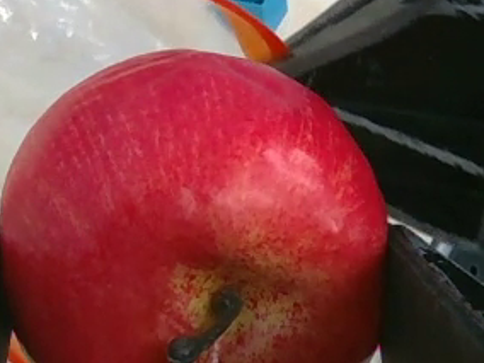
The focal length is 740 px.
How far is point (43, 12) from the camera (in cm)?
39.7
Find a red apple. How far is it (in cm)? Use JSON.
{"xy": [193, 207], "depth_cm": 11.8}
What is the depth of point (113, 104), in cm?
12.7
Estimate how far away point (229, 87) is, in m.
0.13
